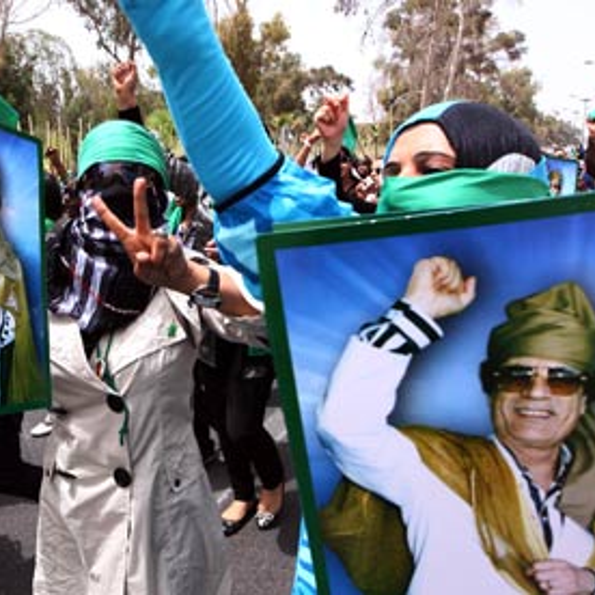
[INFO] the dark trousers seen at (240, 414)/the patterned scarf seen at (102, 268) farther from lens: the dark trousers
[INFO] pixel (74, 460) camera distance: 2.26 meters
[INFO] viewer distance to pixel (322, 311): 1.17 meters
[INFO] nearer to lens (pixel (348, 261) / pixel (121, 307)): pixel (348, 261)
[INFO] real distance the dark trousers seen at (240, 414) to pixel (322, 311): 2.57 meters
